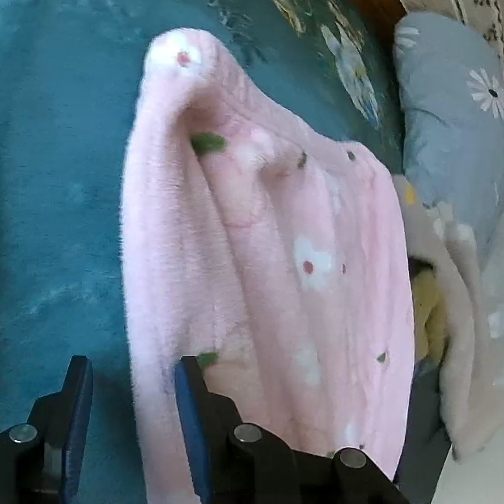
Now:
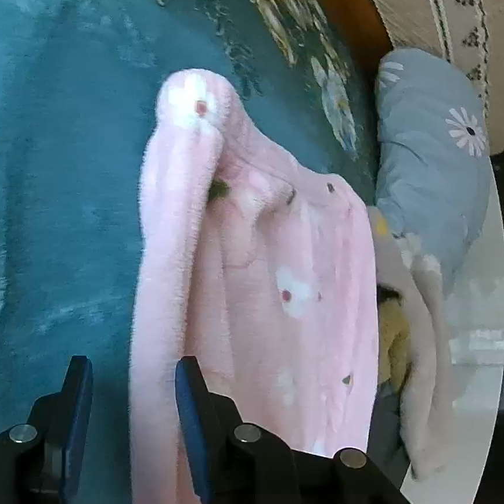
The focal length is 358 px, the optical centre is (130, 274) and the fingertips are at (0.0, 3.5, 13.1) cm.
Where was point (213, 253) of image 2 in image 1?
[212, 214]
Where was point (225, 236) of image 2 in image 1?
[224, 195]
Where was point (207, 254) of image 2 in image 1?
[204, 216]
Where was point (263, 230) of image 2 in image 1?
[271, 193]
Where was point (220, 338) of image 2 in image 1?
[230, 313]
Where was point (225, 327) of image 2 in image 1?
[230, 296]
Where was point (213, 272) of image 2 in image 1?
[213, 236]
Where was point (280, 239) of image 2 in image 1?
[294, 206]
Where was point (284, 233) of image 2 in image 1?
[298, 199]
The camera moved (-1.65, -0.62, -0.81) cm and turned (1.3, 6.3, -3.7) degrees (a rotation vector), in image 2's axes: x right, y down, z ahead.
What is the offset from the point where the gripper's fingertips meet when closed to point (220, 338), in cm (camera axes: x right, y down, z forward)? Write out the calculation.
In image 1: (230, 313)
Lens distortion: small
Corrected for the turn = (230, 313) rotated by (-1.3, -6.3, 3.7) degrees = (186, 325)
Shift in x = 186 - 220 = -34 px
Pixels from centre = 186 - 130 = 56 px
Depth = (focal length * move right - pixels from centre * move ahead) / shift = (358 * (-1.65) - 56 * (-0.81)) / (-34) = (-590.7 - (-45.36)) / (-34) = -545.34 / (-34) = 16.0 cm
Right of the camera ≈ 4.2 cm
Down from the camera ≈ 2.9 cm
Offset = (right, down, depth) - fingertips = (4.2, 2.9, 16.0) - (0.0, 3.5, 13.1) = (4.2, -0.6, 2.9) cm
If I closed now, would that point be between the fingertips? no
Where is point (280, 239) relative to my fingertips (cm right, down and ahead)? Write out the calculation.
In image 1: (294, 206)
Lens distortion: too large to triangulate
Estimated depth ≈ 21.2 cm
Right of the camera ≈ 9.5 cm
Down from the camera ≈ -2.2 cm
Offset = (right, down, depth) - fingertips = (9.5, -2.2, 21.2) - (0.0, 3.5, 13.1) = (9.5, -5.7, 8.1) cm
If I closed now, would that point be between the fingertips? no
